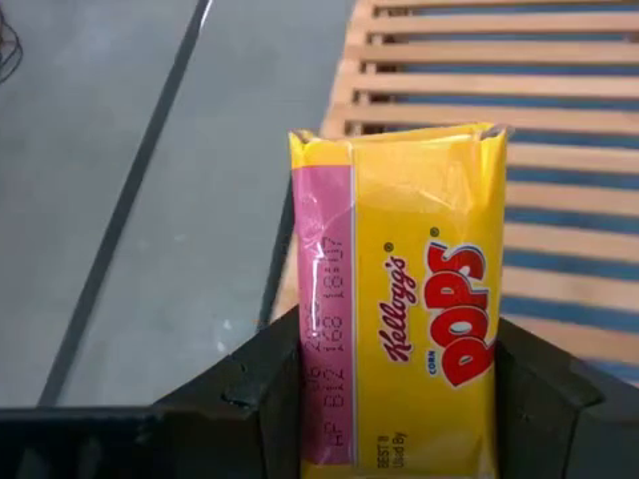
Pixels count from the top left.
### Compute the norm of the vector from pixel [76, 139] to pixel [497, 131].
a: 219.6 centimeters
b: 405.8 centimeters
a

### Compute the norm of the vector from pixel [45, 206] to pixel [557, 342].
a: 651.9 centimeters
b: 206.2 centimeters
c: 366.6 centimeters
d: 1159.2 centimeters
b

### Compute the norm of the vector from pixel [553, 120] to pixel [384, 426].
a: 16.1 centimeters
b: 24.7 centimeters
b

